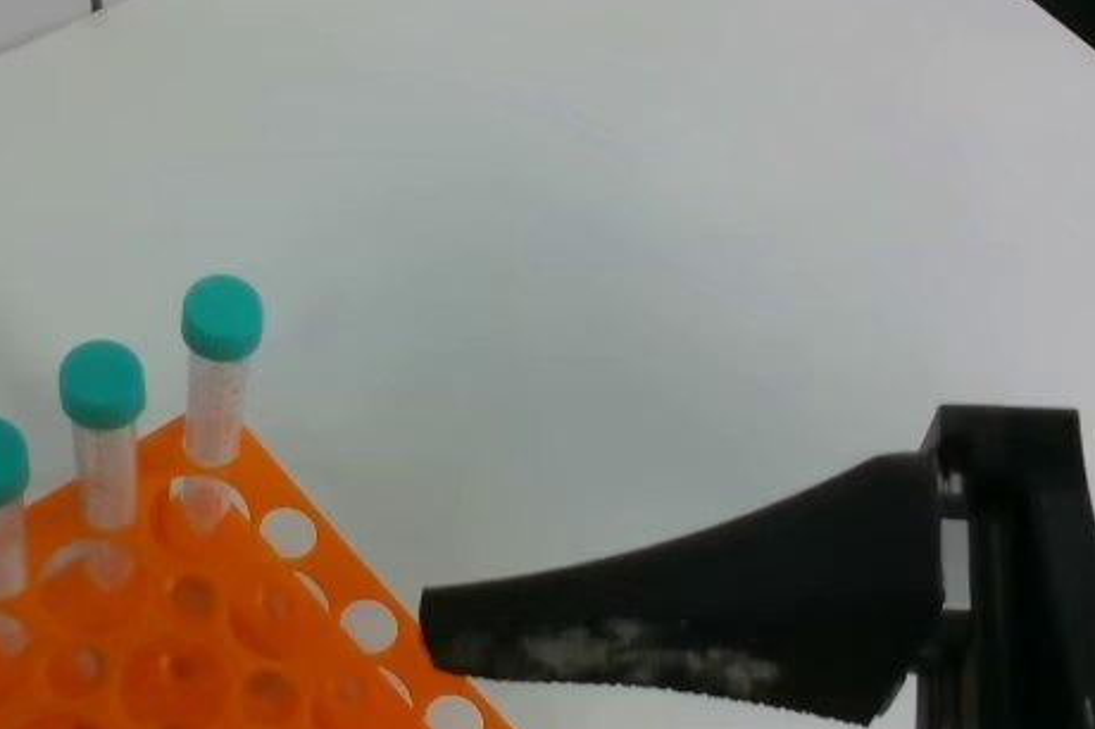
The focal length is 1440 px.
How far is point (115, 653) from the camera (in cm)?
40.1
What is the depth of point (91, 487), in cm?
38.9
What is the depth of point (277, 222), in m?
0.53
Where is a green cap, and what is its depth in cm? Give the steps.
Location: (224, 310)
Edge pixels: (222, 275), (222, 360)
Size in pixels = 360 - 275 = 85 px
Real size ≈ 2.2 cm
Depth = focal length × real size / size in pixels = 1440 × 2.2 / 85 = 37.3 cm
